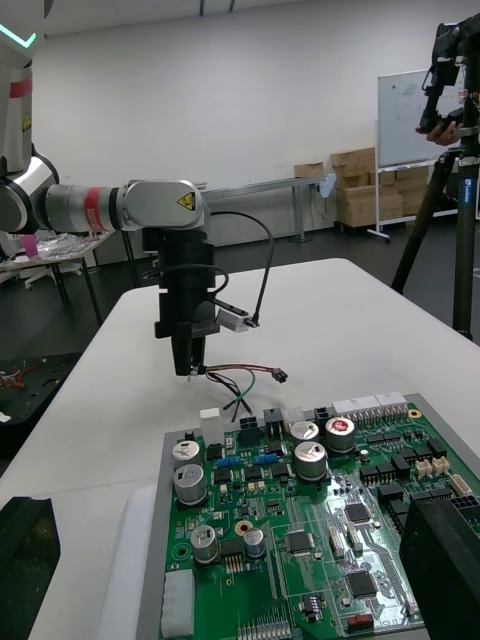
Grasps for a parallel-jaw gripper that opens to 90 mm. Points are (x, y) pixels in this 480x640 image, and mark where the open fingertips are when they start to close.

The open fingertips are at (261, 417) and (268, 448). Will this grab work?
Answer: No

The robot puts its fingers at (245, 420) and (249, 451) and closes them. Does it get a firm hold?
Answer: Yes

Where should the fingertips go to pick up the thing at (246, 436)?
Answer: [[238, 415], [251, 461]]

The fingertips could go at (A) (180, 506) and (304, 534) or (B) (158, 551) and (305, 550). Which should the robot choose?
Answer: B

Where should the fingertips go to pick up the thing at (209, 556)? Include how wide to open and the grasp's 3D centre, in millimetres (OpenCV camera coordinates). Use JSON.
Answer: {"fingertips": [[184, 523], [277, 585]], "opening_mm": 60, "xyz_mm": [-4, 113, 192]}

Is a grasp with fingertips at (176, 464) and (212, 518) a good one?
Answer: No

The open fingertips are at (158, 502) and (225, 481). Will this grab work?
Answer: Yes

